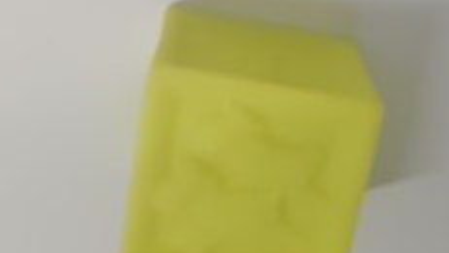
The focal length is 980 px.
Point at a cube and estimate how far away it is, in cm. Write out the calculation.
Position in the image: (265, 115)
Opposite edges: (141, 141), (365, 180)
Size in the image = sqrt((365 - 141)^2 + (180 - 141)^2) = 227 px
Actual size: about 5.3 cm
Distance from the camera = focal length * actual size / size in the image = 980 * 5.3 / 227 = 22.9 cm
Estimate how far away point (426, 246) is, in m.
0.29
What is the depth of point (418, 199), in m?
0.29
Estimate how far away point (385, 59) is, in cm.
27.4
